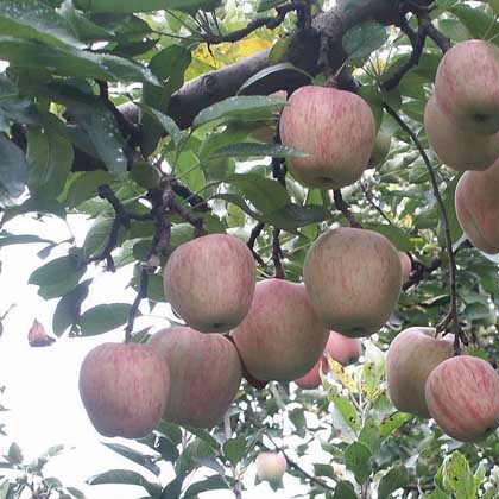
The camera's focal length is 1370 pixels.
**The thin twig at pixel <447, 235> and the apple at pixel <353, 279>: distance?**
~0.12 metres

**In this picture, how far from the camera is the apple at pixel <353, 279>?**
~1.10 metres

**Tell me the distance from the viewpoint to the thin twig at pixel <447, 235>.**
~1.18 metres

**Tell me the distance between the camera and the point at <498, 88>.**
~1.04 metres

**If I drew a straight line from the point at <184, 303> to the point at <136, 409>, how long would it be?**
~0.09 metres

